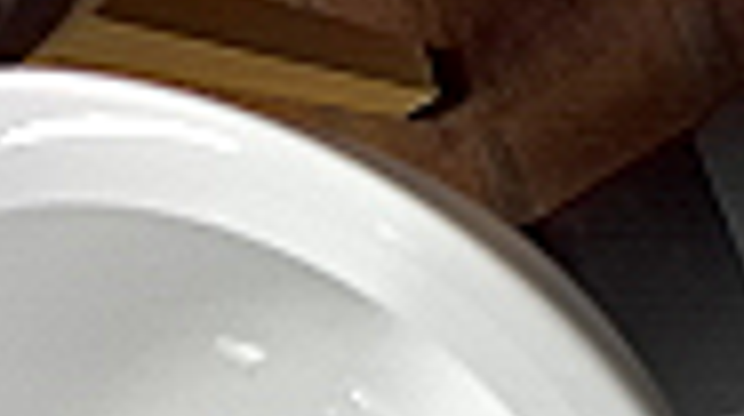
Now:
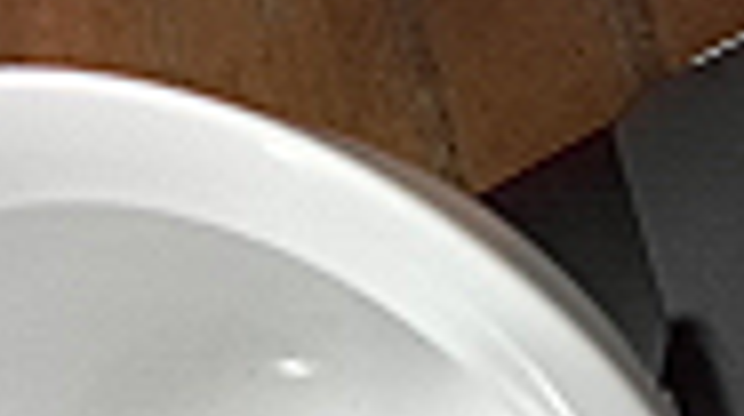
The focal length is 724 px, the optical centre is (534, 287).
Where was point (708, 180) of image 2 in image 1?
out of view
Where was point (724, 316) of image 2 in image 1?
out of view
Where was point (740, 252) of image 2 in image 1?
out of view
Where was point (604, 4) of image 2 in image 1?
out of view
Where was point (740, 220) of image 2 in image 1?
out of view
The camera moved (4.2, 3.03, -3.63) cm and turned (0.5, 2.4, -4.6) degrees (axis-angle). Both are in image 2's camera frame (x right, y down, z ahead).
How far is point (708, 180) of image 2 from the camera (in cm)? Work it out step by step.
Same point in image 1: out of view, so can't triangulate
Depth by eye ≈ 52.3 cm
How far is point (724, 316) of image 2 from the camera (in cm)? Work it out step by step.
Same point in image 1: out of view, so can't triangulate
Depth by eye ≈ 50.7 cm
